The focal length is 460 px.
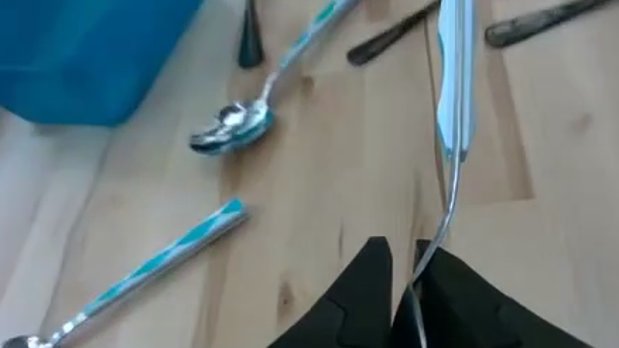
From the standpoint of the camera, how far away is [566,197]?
0.689ft

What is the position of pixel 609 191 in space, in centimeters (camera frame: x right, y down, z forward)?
(14.4, 0.8, 20.4)

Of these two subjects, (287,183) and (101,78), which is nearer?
(287,183)

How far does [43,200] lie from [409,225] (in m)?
0.249

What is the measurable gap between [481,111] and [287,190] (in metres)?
0.120

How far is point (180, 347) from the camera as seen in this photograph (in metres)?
0.235

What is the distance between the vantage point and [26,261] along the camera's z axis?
301 mm

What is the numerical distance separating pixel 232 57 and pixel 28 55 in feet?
0.572

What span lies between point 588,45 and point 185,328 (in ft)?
0.900

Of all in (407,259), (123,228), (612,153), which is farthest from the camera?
(123,228)

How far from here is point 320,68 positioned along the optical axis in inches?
12.30

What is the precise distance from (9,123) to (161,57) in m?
0.137

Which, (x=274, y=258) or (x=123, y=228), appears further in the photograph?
(x=123, y=228)

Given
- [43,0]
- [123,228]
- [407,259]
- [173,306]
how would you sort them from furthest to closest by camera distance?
1. [43,0]
2. [123,228]
3. [173,306]
4. [407,259]

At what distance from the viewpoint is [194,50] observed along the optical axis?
0.369 m

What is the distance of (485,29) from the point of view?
0.285 m

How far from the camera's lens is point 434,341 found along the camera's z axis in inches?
3.04

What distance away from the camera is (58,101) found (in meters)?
0.324

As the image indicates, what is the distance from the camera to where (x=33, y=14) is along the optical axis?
1.296 feet

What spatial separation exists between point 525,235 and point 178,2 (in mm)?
311

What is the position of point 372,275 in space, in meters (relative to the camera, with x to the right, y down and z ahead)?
(0.012, 0.019, 0.083)

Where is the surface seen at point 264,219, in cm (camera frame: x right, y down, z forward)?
(-2.4, 2.6, 26.0)

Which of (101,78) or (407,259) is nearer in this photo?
(407,259)
